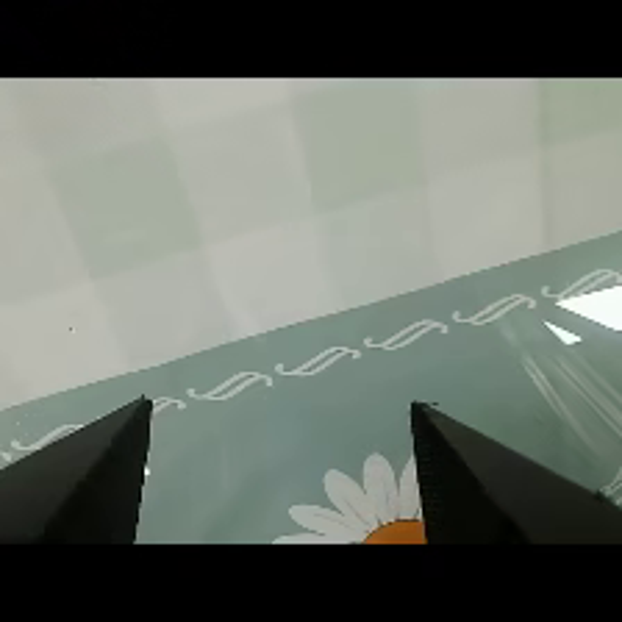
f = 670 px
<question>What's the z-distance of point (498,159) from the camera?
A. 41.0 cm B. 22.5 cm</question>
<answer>B</answer>
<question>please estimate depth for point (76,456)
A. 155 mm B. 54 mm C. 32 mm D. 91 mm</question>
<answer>D</answer>
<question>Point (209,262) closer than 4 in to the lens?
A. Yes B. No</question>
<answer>B</answer>
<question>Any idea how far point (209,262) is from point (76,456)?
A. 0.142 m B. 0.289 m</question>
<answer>A</answer>
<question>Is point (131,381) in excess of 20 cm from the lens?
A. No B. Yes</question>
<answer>B</answer>
